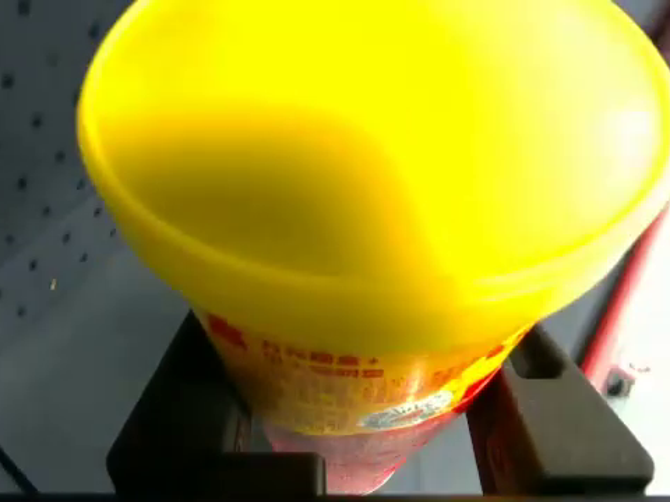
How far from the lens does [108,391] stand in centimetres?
27.5

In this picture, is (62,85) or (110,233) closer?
(62,85)

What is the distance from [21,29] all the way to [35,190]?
0.280 feet

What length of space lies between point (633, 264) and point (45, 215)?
38.0 centimetres

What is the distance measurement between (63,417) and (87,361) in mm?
35

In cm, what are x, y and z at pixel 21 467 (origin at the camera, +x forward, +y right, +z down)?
(25.1, -18.0, 12.5)

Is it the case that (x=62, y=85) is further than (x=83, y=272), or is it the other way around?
(x=83, y=272)

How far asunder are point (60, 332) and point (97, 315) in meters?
0.025

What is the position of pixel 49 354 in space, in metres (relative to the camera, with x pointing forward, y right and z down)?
(0.288, -0.186, 0.068)

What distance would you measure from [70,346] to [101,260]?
2.45 inches

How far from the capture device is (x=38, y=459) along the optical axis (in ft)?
0.829

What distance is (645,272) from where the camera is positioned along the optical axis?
0.317 m

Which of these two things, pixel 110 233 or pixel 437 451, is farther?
pixel 110 233

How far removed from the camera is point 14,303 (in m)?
0.278

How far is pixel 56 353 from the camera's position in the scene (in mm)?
288

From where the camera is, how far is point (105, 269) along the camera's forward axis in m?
0.320

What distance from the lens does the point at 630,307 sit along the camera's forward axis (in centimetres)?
30.4

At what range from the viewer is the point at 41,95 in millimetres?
231

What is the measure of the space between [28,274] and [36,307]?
2.9 centimetres

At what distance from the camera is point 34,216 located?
261mm

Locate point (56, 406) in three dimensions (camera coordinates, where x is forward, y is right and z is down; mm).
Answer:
(270, -171, 96)
